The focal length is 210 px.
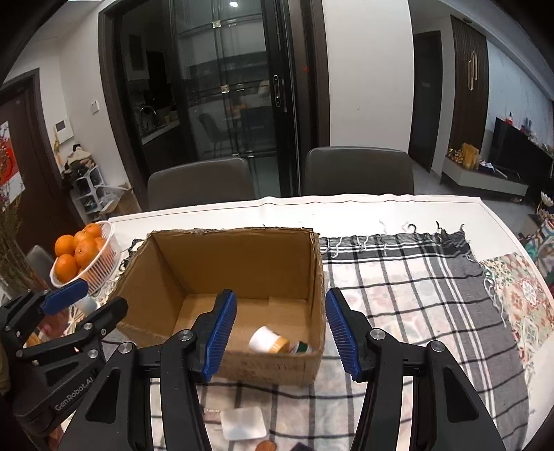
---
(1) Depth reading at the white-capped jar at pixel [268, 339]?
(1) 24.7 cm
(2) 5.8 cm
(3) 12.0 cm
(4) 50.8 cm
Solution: 1
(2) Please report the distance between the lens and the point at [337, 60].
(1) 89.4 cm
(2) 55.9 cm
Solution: 1
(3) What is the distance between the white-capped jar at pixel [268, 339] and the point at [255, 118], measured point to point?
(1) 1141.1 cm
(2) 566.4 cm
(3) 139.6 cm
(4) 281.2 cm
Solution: 3
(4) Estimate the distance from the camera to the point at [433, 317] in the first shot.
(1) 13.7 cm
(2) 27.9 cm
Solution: 2
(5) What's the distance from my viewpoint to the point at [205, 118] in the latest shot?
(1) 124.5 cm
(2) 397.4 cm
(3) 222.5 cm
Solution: 1
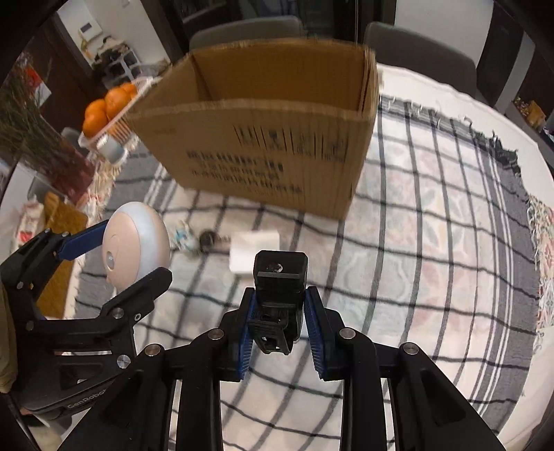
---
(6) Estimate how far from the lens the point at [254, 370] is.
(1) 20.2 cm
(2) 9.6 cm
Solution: 1
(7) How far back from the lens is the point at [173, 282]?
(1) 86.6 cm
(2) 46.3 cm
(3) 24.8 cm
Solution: 3
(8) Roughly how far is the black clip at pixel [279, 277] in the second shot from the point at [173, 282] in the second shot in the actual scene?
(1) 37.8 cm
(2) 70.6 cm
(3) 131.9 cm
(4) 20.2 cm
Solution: 4
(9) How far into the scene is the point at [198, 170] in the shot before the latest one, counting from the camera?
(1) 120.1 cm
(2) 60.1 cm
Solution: 2
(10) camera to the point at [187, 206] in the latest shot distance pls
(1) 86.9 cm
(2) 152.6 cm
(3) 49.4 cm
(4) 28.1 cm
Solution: 4
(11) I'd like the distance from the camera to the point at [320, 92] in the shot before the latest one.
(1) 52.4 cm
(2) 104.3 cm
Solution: 2
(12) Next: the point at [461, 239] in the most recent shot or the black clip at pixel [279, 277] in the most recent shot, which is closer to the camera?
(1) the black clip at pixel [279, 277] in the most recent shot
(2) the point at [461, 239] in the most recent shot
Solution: 1
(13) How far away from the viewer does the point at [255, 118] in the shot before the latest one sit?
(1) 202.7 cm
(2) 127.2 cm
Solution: 2
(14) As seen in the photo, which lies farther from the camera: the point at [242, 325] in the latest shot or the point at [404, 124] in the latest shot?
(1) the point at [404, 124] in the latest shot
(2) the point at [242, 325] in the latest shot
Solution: 1
